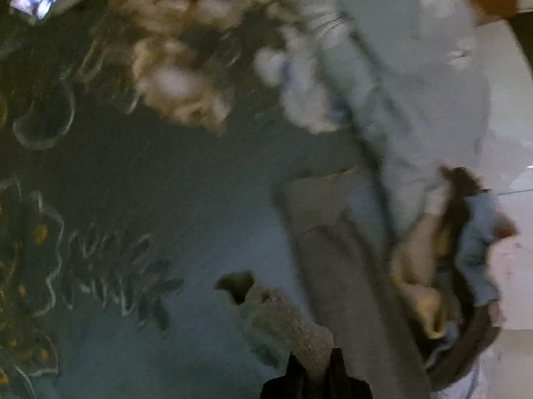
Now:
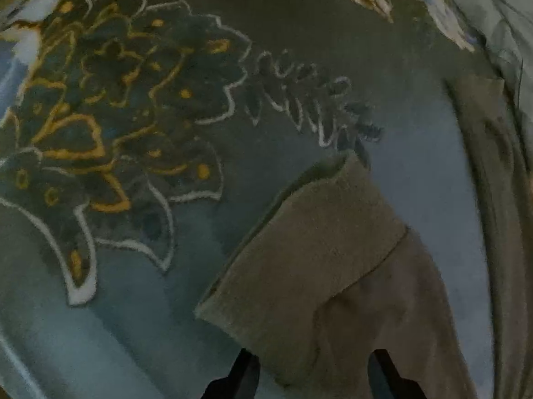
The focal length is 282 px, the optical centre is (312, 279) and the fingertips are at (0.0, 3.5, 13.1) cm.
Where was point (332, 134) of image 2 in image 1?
[133, 301]
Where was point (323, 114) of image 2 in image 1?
[124, 283]
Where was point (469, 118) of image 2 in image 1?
[298, 228]
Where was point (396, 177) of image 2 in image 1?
[199, 321]
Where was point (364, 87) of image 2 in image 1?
[168, 239]
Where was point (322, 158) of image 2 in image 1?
[125, 326]
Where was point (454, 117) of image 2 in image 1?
[282, 229]
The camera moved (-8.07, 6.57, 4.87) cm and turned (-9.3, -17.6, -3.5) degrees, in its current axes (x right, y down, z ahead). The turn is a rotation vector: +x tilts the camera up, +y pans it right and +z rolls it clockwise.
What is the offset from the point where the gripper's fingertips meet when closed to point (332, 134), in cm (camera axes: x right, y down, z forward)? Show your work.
Match in image 1: (133, 301)
Lens distortion: too large to triangulate
Depth by eye ≈ 15.1 cm
Right of the camera ≈ 1.2 cm
Down from the camera ≈ -8.6 cm
Offset = (right, down, depth) - fingertips = (1.2, -8.6, 15.1) - (0.0, 3.5, 13.1) = (1.2, -12.1, 2.0) cm
Between the fingers? no
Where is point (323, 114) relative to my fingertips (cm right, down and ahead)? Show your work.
Match in image 1: (124, 283)
Lens distortion: too large to triangulate
Depth by eye ≈ 14.6 cm
Right of the camera ≈ 0.7 cm
Down from the camera ≈ -9.8 cm
Offset = (right, down, depth) - fingertips = (0.7, -9.8, 14.6) - (0.0, 3.5, 13.1) = (0.7, -13.3, 1.5) cm
Between the fingers? no
